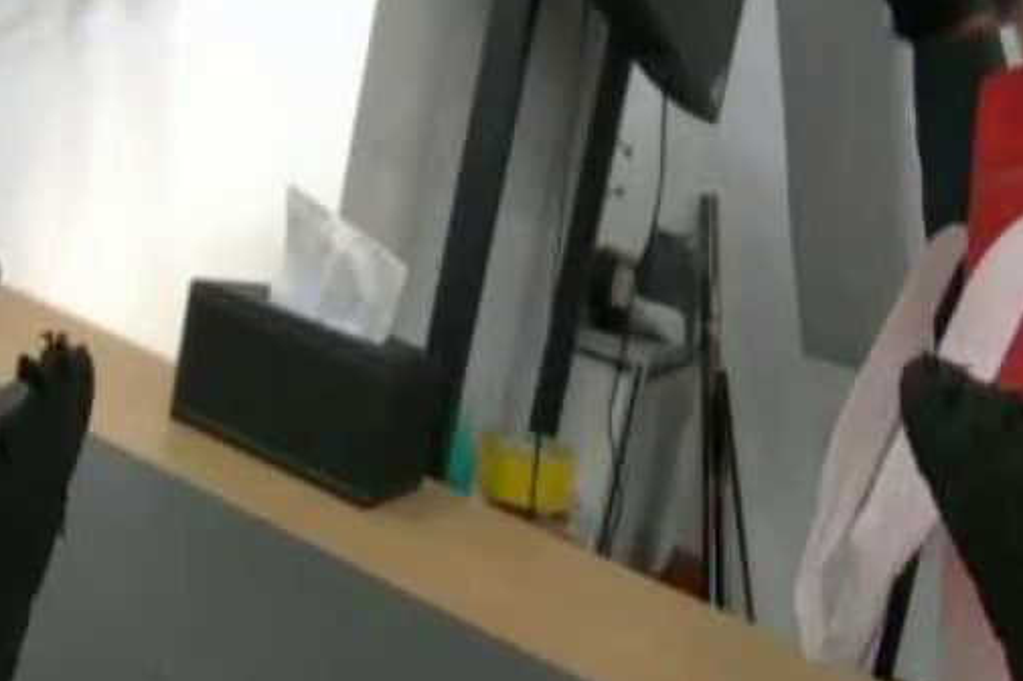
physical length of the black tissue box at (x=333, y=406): 0.23m
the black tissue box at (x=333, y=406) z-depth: 0.80m
